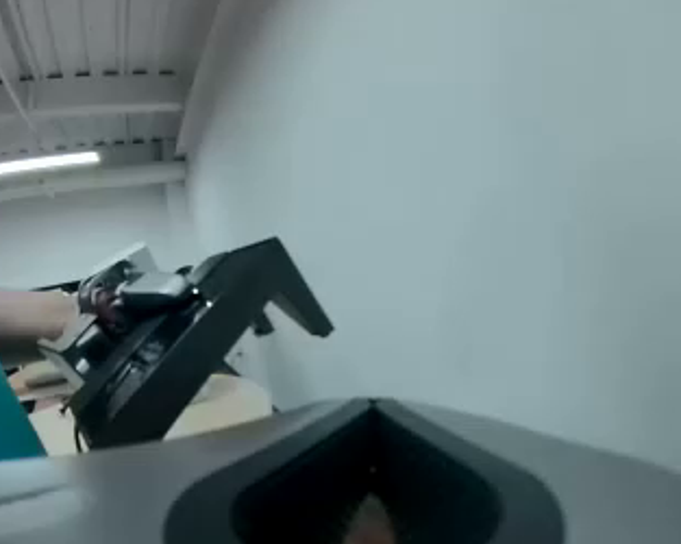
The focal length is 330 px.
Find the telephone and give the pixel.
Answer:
[190, 329]

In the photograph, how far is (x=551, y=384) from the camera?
0.58m

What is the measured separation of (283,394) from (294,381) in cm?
29.2

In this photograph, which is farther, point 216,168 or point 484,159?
point 216,168

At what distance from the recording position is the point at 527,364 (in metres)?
0.63

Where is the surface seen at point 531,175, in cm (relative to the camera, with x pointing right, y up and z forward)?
(35.7, 18.0, 54.0)

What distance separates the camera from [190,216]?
149.19 inches

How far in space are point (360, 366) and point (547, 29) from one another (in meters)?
1.13

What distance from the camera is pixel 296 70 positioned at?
112.9 centimetres

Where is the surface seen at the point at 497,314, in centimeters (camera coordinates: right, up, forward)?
(34.0, -9.6, 67.1)

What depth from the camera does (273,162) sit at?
1.45m

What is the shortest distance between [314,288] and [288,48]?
3.209 feet

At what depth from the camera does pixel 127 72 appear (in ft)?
7.37

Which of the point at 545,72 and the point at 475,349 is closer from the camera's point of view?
the point at 545,72

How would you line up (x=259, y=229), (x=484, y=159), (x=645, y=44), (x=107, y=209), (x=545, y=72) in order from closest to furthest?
1. (x=645, y=44)
2. (x=545, y=72)
3. (x=484, y=159)
4. (x=259, y=229)
5. (x=107, y=209)

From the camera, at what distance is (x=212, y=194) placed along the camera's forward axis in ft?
8.27

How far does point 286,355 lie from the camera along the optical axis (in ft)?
5.92

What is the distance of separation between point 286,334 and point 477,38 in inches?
60.79
